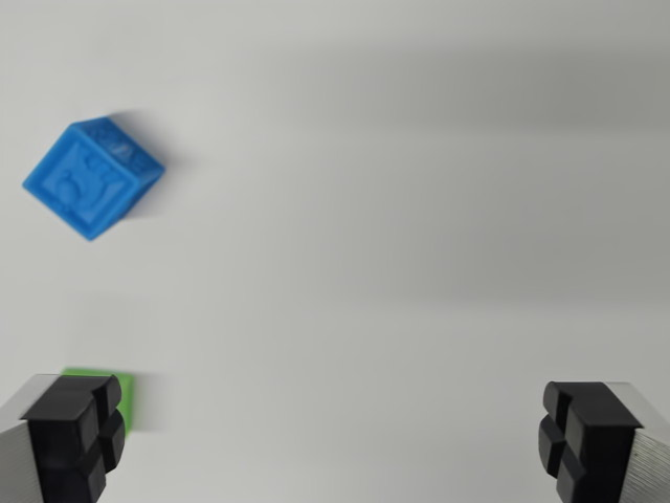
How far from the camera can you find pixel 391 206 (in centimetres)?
39.6

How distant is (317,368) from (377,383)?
2.02 inches

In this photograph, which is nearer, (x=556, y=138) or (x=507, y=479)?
(x=556, y=138)

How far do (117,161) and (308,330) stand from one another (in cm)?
18.8

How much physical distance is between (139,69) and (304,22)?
0.116 m

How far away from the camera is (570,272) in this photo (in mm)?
415

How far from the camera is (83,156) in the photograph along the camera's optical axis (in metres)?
0.331

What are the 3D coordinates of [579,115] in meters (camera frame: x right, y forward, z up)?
(0.168, 0.380, 0.098)

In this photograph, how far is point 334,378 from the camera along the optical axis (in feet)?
1.441

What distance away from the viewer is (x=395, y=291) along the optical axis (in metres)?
0.417

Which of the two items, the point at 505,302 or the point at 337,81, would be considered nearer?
the point at 337,81

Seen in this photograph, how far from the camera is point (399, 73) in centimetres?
36.8

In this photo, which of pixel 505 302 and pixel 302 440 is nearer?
pixel 505 302

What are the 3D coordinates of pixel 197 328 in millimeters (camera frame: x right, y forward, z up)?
(-116, 423, -60)

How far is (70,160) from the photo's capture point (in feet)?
1.090

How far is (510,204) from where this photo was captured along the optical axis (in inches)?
15.67

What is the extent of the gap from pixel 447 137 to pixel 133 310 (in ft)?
0.898

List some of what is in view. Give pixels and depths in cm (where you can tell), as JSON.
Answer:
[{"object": "blue cube", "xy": [92, 178], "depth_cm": 33.6}, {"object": "green cube", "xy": [127, 394]}]
